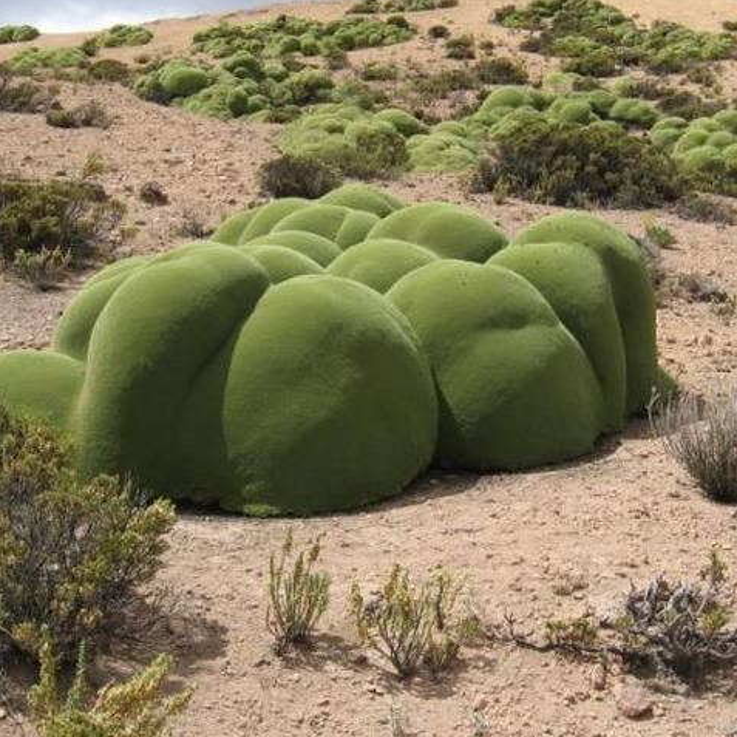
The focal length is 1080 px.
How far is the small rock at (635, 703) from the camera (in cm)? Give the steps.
Edge pixels: (616, 703), (654, 703)
Physical size ≈ 13.5 cm
Apparent size = 654 − 616 = 38 px
Distance = focal length × physical size ÷ apparent size = 1080 × 13.5 ÷ 38 = 383.7 cm
